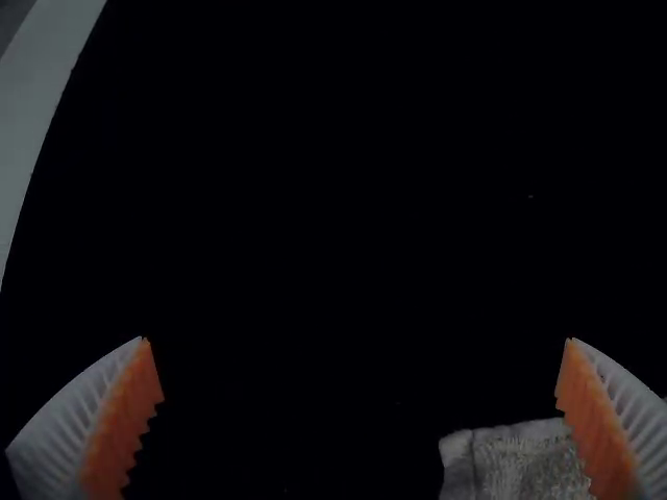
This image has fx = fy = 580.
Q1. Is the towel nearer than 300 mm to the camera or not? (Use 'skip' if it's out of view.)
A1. yes

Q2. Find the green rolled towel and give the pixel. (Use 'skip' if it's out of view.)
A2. skip

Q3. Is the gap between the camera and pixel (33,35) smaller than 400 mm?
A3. no

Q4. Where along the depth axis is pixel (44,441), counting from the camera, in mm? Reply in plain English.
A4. Close to 88 mm.

